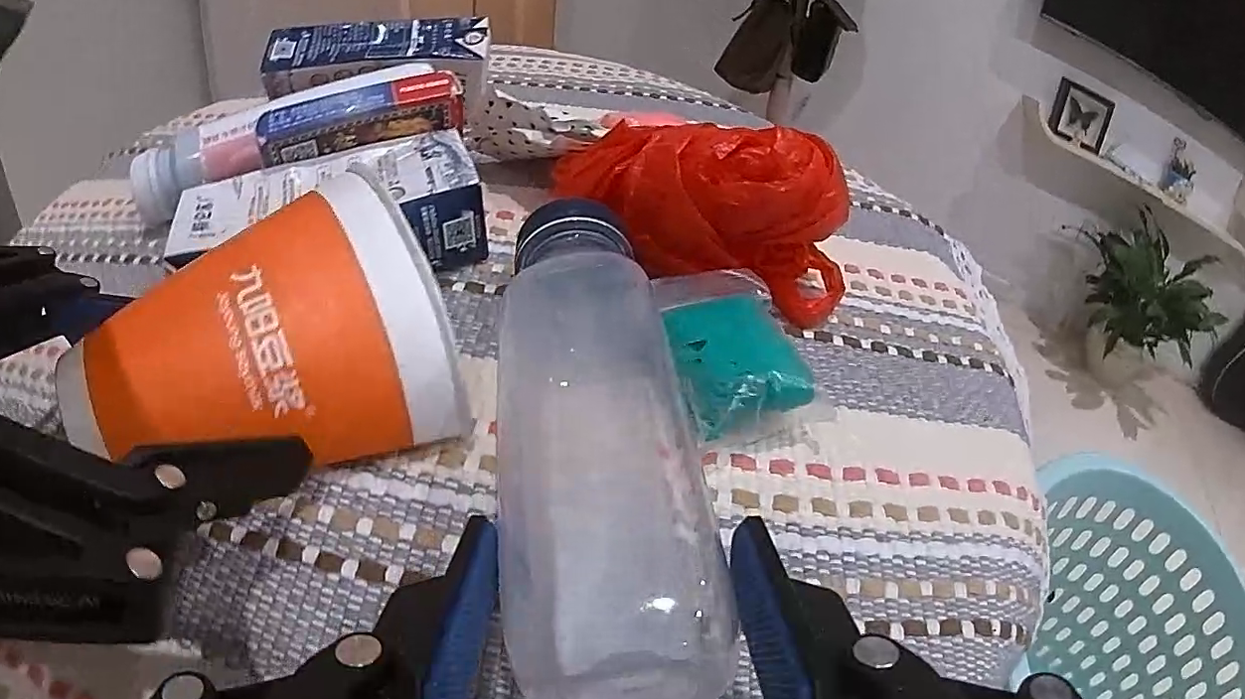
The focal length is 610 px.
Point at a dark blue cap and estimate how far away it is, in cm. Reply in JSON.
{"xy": [558, 219], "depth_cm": 18.5}
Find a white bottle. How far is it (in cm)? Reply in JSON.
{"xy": [619, 614], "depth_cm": 9.6}
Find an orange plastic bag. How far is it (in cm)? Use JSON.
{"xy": [707, 198], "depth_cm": 19.9}
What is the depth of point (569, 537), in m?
0.11
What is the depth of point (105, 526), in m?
0.08
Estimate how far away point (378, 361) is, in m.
0.14
